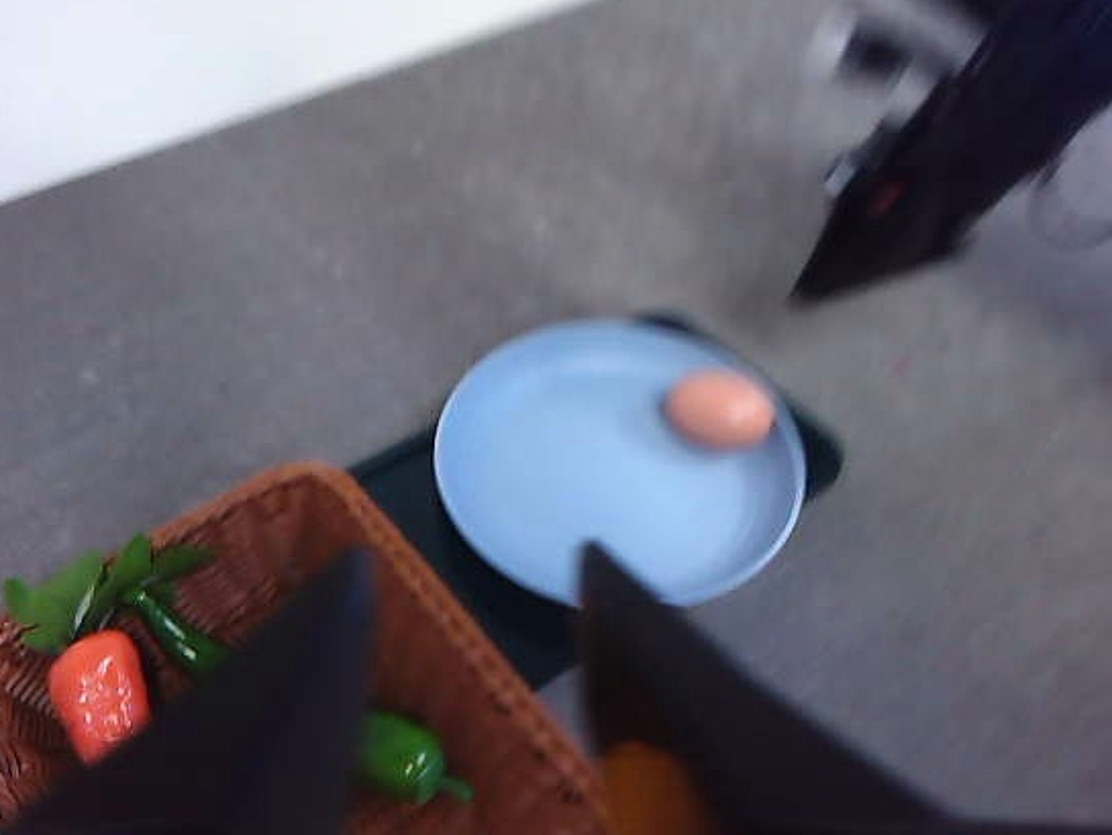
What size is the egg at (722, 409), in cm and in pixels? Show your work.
True size ≈ 6.2 cm
Endpoints: (666, 409), (774, 409)
Size in pixels = 774 - 666 = 108 px
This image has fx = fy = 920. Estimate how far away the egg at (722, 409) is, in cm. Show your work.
Depth = focal length × true size / size in pixels = 920 × 6.2 / 108 = 52.8 cm
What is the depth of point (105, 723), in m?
0.38
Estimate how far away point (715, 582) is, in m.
0.48
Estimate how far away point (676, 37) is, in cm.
91.6
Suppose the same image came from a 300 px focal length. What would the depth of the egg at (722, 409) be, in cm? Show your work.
Depth = focal length × true size / size in pixels = 300 × 6.2 / 108 = 17.2 cm
